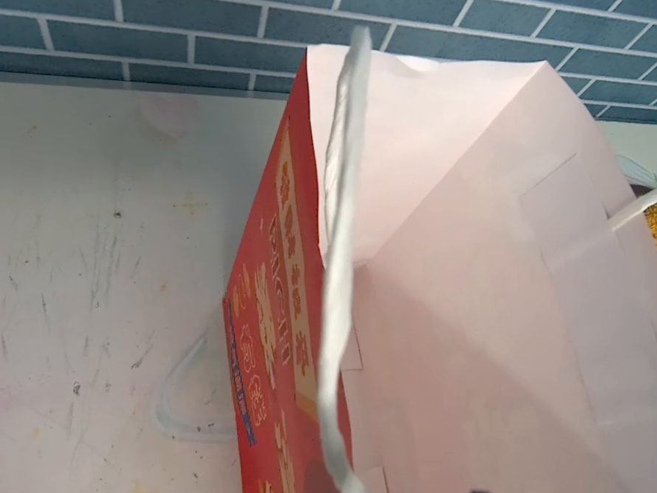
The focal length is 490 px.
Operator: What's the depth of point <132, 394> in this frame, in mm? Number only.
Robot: 374
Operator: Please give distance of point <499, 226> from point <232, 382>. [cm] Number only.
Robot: 23.6
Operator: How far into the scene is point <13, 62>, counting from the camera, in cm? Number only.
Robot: 44.8
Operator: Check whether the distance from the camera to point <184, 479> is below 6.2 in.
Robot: no
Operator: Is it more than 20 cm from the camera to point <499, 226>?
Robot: yes
